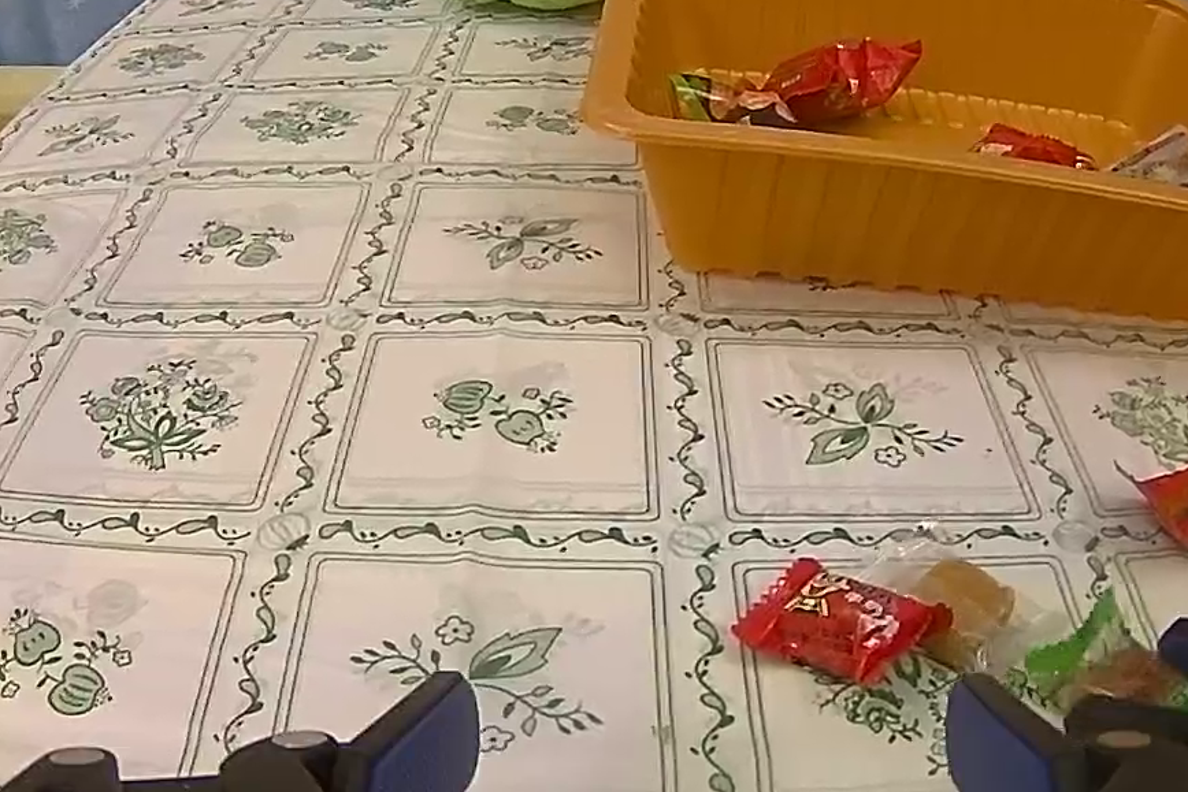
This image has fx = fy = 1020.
<question>How wide is the flat red foil packet where the fingers would close on it?</question>
<answer>Best guess: 2 cm.</answer>
<question>how far between the green-and-white floral tablecloth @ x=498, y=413 and the small green-wrapped brown candy @ x=1080, y=660</question>
<answer>roughly 16 cm</answer>
<question>Between the ribbed orange plastic tray and the small green-wrapped brown candy, which is nearer the lens?</question>
<answer>The small green-wrapped brown candy is closest.</answer>
